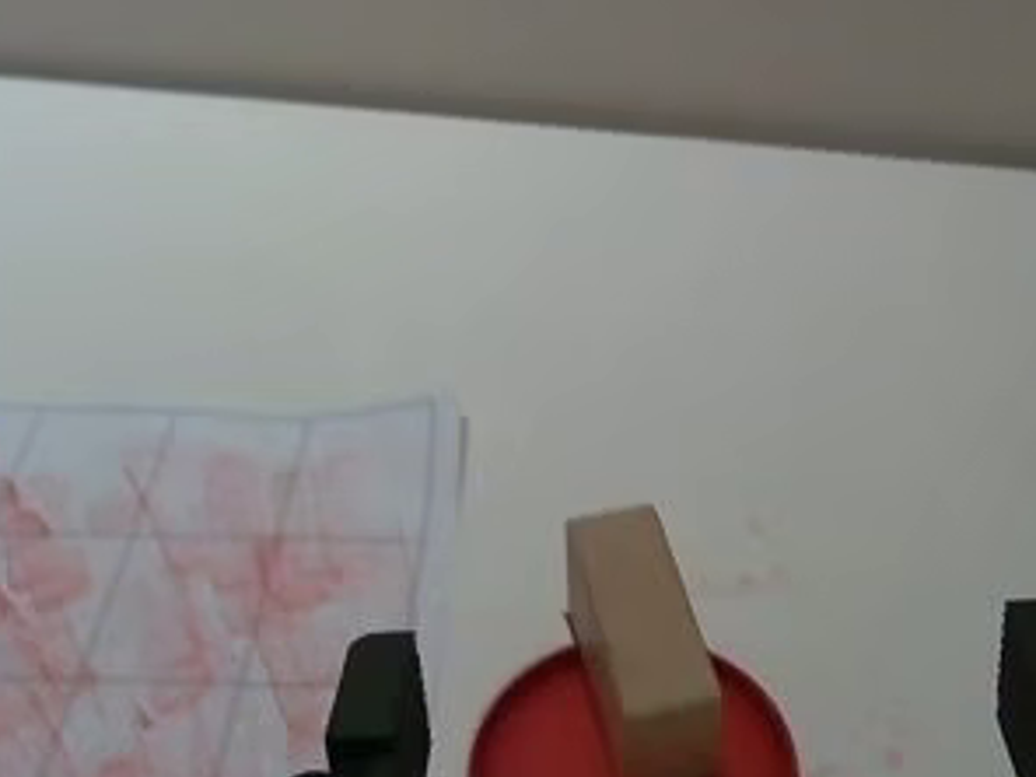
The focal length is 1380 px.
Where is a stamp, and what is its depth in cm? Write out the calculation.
Pixel: (638, 659)
Opposite edges: (590, 668), (700, 632)
Size in the image = √((700 − 590)² + (668 − 632)²) = 116 px
Physical size ≈ 2.2 cm
Depth = focal length × physical size / size in the image = 1380 × 2.2 / 116 = 26.2 cm
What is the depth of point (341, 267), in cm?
38.3
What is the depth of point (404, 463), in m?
0.334
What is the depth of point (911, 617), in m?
0.308
